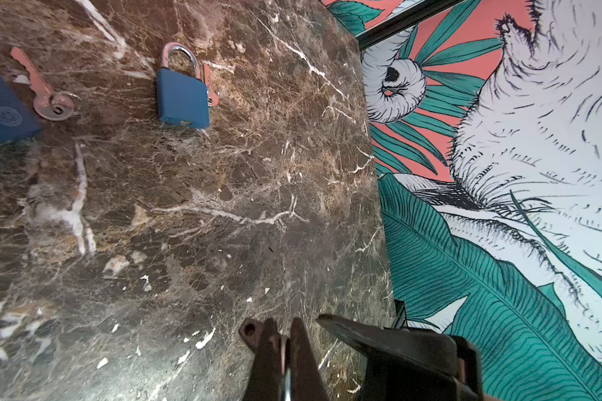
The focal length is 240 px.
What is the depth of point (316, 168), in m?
0.411
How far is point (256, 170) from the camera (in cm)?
29.7
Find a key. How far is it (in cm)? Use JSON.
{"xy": [52, 103], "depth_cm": 15.4}
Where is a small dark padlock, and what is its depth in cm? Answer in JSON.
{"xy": [181, 91], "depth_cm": 21.3}
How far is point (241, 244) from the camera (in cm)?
26.6
